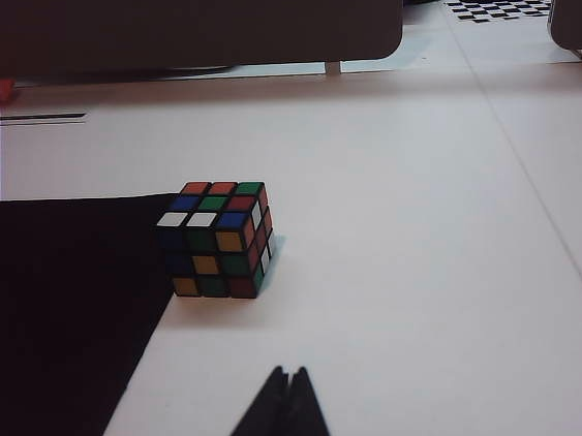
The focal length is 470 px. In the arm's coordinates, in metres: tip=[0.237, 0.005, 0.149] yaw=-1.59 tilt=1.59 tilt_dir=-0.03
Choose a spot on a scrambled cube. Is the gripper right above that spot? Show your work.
Scrambled cube: pixel (216, 240)
Spot straight below the gripper: below the picture
Gap right in the picture ≈ -0.072 m
Gap up in the picture ≈ 0.176 m
Picture right, in the arm's axes = (cos(yaw), sin(yaw)) = (cos(-1.59), sin(-1.59)) = (-0.019, -1.000)
Picture up, in the arm's axes = (-sin(yaw), cos(yaw)) = (1.000, -0.019)
Move = gap right * picture right + gap up * picture up = -0.072 * (-0.019, -1.000) + 0.176 * (1.000, -0.019) = (0.177, 0.069) m
New position = tip + move = (0.237, 0.005) + (0.177, 0.069) = (0.414, 0.074) m
Distance to move = sqrt(0.177^2 + 0.069^2) = 0.190 m
Lined up (within 0.02 m)? 0.190 >= 0.02, so no
